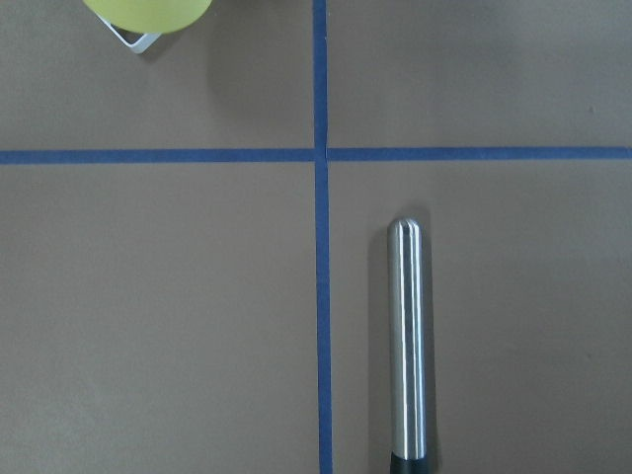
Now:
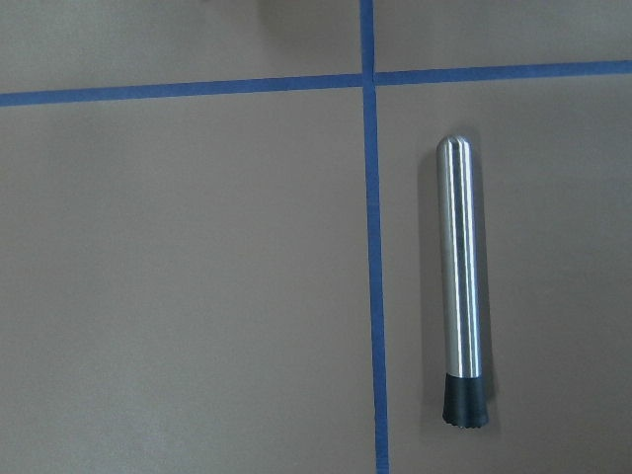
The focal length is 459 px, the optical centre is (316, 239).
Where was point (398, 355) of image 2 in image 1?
[345, 432]
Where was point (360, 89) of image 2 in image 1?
[312, 164]
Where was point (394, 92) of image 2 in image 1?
[346, 169]
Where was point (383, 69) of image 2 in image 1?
[336, 145]
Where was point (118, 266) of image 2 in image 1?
[49, 343]
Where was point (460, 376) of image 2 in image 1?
[405, 458]
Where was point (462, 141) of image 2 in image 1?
[413, 225]
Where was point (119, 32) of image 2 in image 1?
[52, 90]
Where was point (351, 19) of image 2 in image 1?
[304, 91]
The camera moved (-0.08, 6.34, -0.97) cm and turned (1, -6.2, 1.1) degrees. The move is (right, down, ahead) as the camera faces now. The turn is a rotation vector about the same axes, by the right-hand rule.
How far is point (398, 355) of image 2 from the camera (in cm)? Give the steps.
In image 1: (345, 432)
Lens distortion: small
Without the rotation = (345, 432) rotated by (-1, 6.2, -1.1) degrees = (400, 443)
Shift in y = 443 − 355 = 88 px
Pixels from centre = 443 − 239 = 204 px
Depth = (focal length × move down − pixels from centre × move ahead) / shift = (459 × 6.34 − 204 × (-0.97)) / 88 = (2910.06 − (-197.88)) / 88 = 3107.94 / 88 = 35.3 cm
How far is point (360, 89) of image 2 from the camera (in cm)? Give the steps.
In image 1: (312, 164)
Lens distortion: small
Without the rotation = (312, 164) rotated by (-1, 6.2, -1.1) degrees = (360, 171)
Shift in y = 171 − 89 = 82 px
Pixels from centre = 171 − 239 = -68 px
Depth = (focal length × move down − pixels from centre × move ahead) / shift = (459 × 6.34 − (-68) × (-0.97)) / 82 = (2910.06 − 65.96) / 82 = 2844.1 / 82 = 34.7 cm
